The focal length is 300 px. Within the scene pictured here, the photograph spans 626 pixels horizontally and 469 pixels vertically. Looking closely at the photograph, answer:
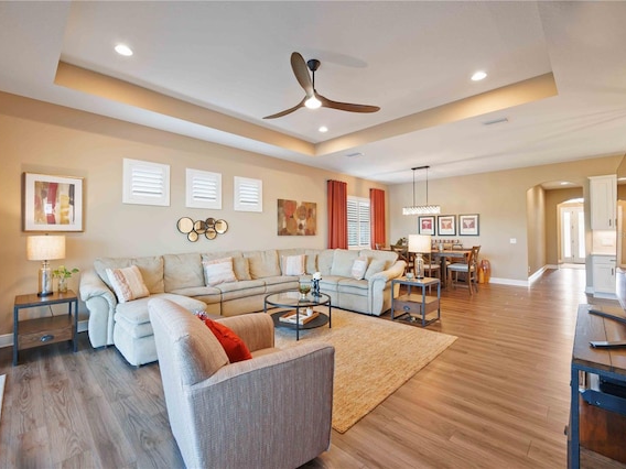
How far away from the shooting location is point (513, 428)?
2044 mm

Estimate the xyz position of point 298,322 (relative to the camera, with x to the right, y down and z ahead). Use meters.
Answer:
(-0.19, 1.07, 3.63)

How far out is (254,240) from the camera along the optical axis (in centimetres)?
586

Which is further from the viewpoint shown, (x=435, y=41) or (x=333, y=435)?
(x=435, y=41)

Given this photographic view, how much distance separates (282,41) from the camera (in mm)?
2874

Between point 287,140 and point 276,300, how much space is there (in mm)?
3141

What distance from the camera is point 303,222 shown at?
6875mm

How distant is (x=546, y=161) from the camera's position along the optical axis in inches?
267

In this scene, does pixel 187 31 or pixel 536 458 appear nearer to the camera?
pixel 536 458

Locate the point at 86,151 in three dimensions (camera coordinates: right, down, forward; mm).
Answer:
(-3005, -1101, 3873)

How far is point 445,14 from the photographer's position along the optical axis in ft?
8.41

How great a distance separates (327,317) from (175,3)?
369cm

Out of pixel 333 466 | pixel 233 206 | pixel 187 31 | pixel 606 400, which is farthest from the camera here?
pixel 233 206

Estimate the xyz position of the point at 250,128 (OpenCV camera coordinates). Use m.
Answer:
(-1.06, -1.80, 5.03)

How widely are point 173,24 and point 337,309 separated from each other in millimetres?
4349

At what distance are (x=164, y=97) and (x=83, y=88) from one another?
3.03 feet

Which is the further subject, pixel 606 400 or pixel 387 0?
pixel 387 0

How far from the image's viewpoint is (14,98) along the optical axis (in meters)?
3.37

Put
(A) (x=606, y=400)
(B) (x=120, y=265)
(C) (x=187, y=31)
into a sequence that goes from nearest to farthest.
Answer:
(A) (x=606, y=400) < (C) (x=187, y=31) < (B) (x=120, y=265)

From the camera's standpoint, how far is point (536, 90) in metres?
3.67

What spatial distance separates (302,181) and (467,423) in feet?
18.4

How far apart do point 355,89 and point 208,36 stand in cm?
189

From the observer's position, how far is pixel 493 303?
5618 mm
